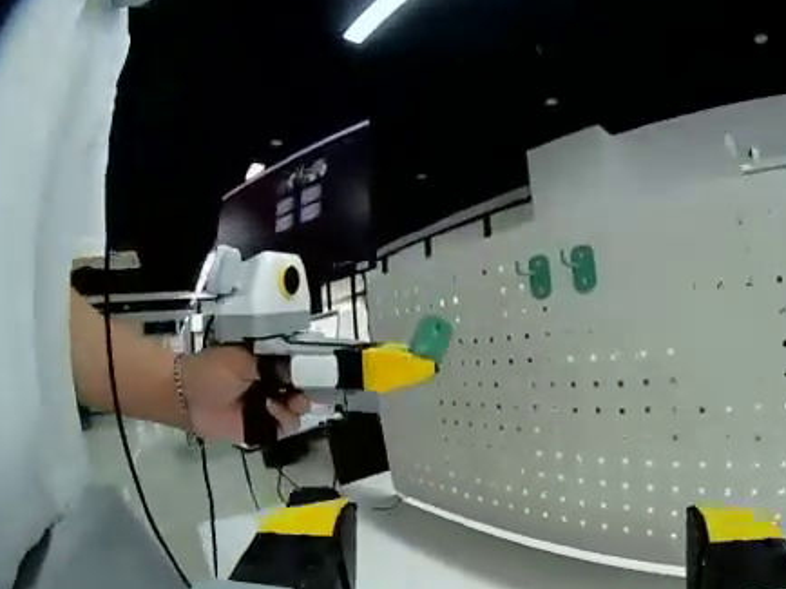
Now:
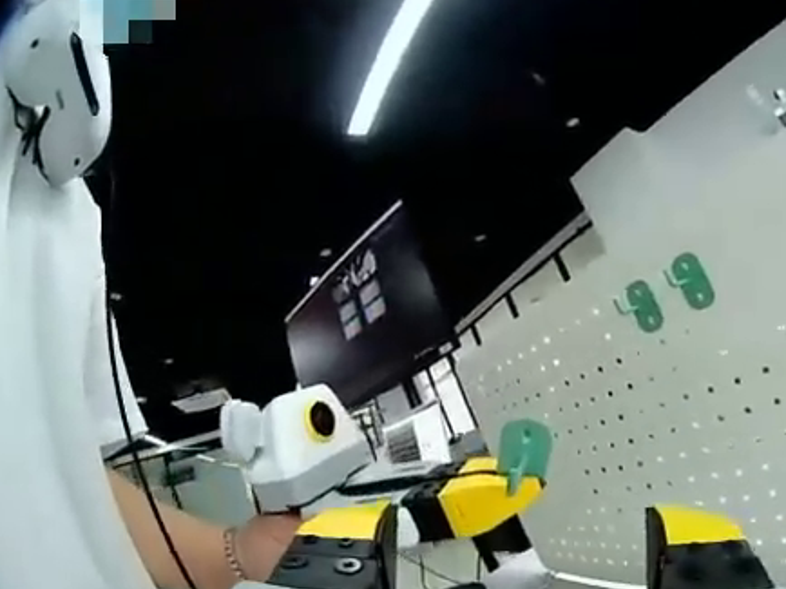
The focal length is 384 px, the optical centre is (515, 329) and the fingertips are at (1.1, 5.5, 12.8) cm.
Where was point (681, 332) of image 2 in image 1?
[562, 306]
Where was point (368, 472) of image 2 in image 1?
[306, 336]
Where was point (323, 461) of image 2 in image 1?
[281, 312]
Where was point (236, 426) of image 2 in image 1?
[224, 267]
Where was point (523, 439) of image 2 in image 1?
[433, 332]
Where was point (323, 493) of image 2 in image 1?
[273, 336]
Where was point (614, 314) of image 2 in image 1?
[513, 274]
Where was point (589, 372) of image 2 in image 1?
[479, 316]
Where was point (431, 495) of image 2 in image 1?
[357, 351]
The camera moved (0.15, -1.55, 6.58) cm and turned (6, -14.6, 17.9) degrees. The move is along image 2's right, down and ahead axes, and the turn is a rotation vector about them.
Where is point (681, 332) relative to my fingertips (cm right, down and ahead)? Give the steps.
In image 1: (562, 306)
Lens distortion: too large to triangulate
Depth by eye: about 29.0 cm
Right of the camera: about 13.5 cm
Down from the camera: about 0.3 cm
From the fingertips = (right, down, depth) - fingertips = (13.5, 0.3, 29.0) - (1.1, 5.5, 12.8) = (12.4, -5.2, 16.2) cm
Would the fingertips close on that exact spot? no
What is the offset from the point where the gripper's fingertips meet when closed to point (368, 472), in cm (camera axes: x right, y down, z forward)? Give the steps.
In image 1: (306, 336)
Lens distortion: too large to triangulate
Depth by eye: about 21.7 cm
Right of the camera: about -9.2 cm
Down from the camera: about 9.0 cm
From the fingertips = (right, down, depth) - fingertips = (-9.2, 9.0, 21.7) - (1.1, 5.5, 12.8) = (-10.3, 3.5, 8.9) cm
Would the fingertips close on that exact spot? no
